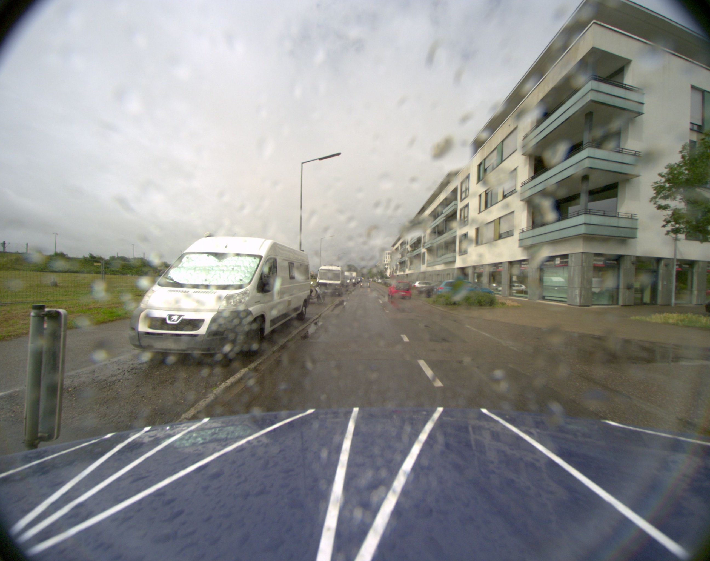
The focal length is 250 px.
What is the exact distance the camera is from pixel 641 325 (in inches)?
372

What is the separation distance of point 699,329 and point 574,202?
13694 millimetres

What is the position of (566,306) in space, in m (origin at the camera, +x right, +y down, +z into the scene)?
(12.87, 1.42, 15.25)

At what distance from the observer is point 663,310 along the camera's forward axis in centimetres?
1403

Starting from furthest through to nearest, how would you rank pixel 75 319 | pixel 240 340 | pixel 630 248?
pixel 630 248 → pixel 75 319 → pixel 240 340

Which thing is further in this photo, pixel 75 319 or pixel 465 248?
pixel 465 248

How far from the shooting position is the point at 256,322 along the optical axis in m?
4.74

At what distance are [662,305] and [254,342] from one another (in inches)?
946

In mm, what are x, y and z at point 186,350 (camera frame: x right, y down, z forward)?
(-2601, 1030, 3812)

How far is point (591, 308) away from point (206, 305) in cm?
1903

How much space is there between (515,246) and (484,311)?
10.4 m

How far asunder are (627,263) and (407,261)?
62330 millimetres

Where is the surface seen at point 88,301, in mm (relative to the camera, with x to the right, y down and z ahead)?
(-12628, 837, 11765)

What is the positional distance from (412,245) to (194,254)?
70.5 m

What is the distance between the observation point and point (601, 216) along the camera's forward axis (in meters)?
16.8

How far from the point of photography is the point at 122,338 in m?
3.98

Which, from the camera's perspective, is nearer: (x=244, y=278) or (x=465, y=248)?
(x=244, y=278)

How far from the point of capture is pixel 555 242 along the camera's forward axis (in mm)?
16000

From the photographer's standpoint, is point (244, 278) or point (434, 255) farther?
point (434, 255)

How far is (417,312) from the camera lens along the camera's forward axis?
12.3m

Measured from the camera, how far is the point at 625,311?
13254 millimetres

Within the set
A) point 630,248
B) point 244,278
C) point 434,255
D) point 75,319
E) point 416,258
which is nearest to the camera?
point 244,278

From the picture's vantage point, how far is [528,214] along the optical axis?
62.2 ft
